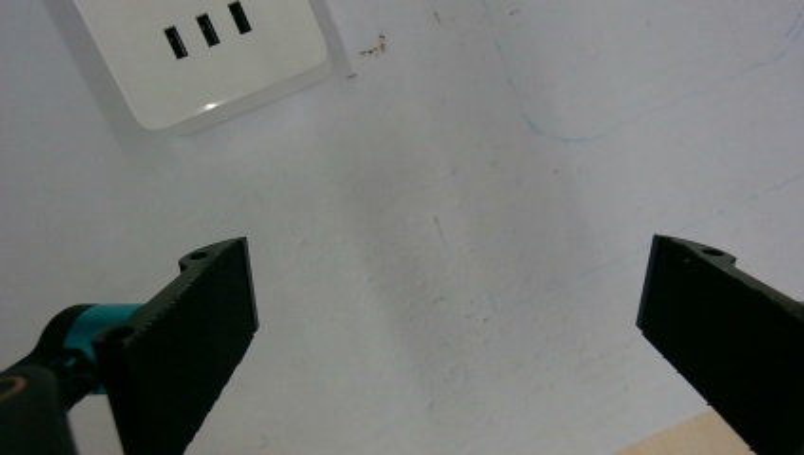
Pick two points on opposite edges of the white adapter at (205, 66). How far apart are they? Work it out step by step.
Actual span ≈ 8.8 cm
Endpoints: (109, 66), (328, 66)
Span in pixels = 328 − 109 = 219 px
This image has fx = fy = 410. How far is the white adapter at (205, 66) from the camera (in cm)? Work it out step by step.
Depth = focal length × actual span ÷ span in pixels = 410 × 8.8 ÷ 219 = 16.5 cm
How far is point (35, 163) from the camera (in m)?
0.20
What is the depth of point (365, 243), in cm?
21.8
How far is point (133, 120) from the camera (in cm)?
19.7
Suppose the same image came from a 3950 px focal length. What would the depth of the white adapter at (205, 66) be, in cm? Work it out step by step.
Depth = focal length × actual span ÷ span in pixels = 3950 × 8.8 ÷ 219 = 158.7 cm
